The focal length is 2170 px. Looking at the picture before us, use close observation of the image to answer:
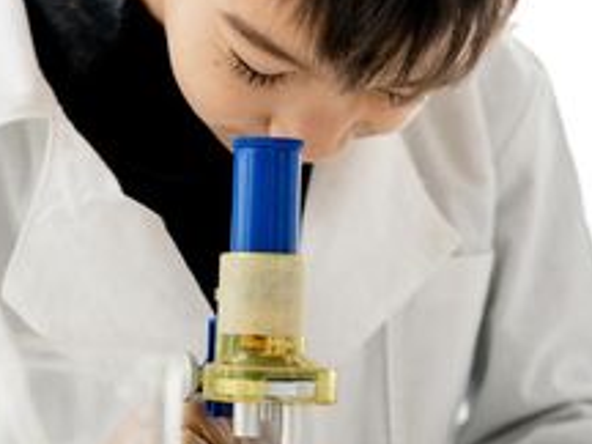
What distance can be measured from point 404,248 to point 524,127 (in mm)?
170

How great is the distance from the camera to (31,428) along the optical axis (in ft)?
2.58

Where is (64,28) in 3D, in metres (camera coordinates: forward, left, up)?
(1.47, 0.16, 0.13)

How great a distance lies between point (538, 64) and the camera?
1.69 meters

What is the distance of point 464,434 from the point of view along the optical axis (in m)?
1.67

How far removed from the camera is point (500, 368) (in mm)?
1626

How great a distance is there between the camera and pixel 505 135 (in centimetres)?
163

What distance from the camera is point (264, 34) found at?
4.10 feet

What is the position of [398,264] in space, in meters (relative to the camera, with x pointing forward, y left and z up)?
(1.53, -0.07, -0.03)

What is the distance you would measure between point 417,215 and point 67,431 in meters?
0.75

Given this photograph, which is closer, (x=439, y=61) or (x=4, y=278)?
(x=439, y=61)

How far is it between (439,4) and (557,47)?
132 cm

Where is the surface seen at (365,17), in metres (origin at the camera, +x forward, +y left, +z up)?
(1.21, -0.04, 0.11)

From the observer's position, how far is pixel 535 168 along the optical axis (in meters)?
1.64

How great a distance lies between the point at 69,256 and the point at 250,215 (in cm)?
34

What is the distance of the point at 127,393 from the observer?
2.71 ft

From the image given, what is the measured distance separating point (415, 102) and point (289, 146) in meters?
0.20

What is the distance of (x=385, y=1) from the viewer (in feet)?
3.95

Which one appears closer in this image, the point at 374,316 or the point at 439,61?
the point at 439,61

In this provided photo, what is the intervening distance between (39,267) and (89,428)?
0.63 m
